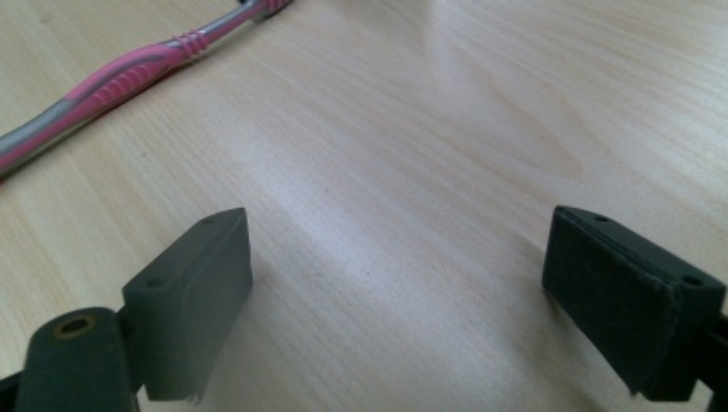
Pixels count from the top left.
distance camera point <500, 301>
(in inches) Answer in JSON. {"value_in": 4.0}
Out of the toothbrush handle @ <121, 81> and point <158, 333>, which is closer in? Answer in JSON. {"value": "point <158, 333>"}
Is point <692, 74> further back in the scene than point <277, 256>? Answer in JSON. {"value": true}
